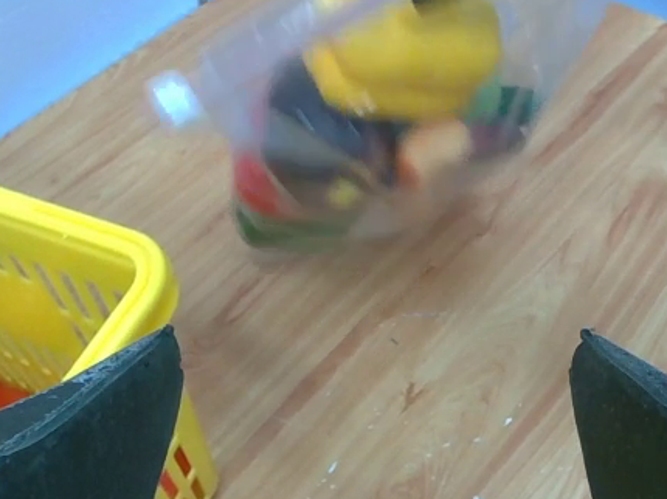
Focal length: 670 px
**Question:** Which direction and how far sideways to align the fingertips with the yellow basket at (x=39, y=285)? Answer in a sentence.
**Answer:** Taken left-right from the claw, the yellow basket is located 166 millimetres to the left.

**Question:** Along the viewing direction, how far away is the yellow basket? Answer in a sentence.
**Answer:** Judging by eye, the yellow basket is 325 millimetres from the camera.

